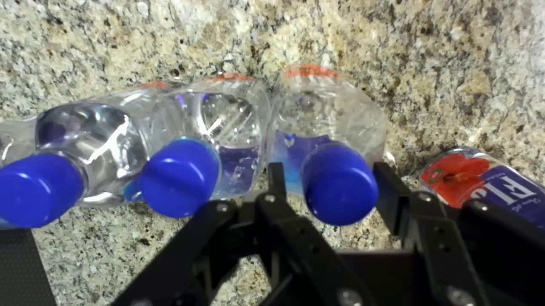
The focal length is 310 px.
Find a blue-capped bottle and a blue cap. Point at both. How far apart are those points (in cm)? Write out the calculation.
Blue-capped bottle: at (210, 115), depth ~ 16.8 cm
Blue cap: at (40, 179), depth ~ 13.0 cm
Offset in the image plane ~ 7.0 cm
Depth offset = 16.8 - 13.0 = 3.8 cm
Distance = sqrt(offset in the image plane**2 + depth offset**2) = sqrt(7.0**2 + 3.8**2) = 8.0 cm
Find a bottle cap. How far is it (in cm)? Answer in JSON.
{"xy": [180, 171], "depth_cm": 12.7}
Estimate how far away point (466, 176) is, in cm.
25.0
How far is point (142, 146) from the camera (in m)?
0.17
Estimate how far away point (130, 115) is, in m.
0.17
